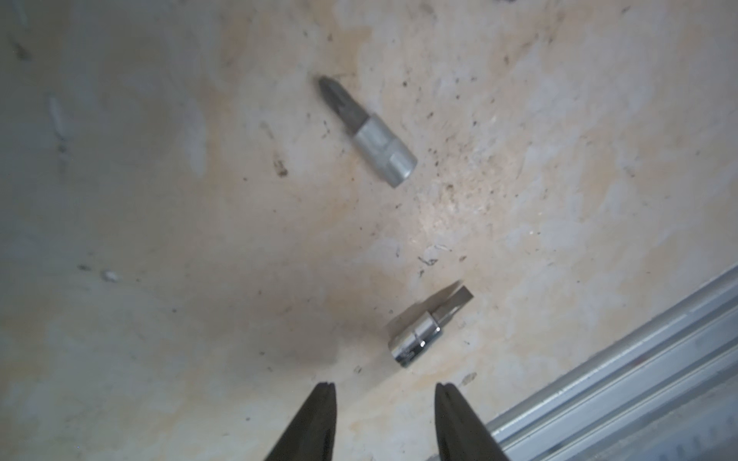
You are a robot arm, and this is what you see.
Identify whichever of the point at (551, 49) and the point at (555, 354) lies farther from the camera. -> The point at (555, 354).
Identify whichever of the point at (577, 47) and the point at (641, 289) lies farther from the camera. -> The point at (641, 289).
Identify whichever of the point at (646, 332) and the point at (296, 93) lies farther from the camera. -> The point at (646, 332).
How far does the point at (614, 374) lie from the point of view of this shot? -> 13.2 cm.
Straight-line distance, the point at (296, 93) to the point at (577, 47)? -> 8.2 cm.
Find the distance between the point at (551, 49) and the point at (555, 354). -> 11.7 cm.
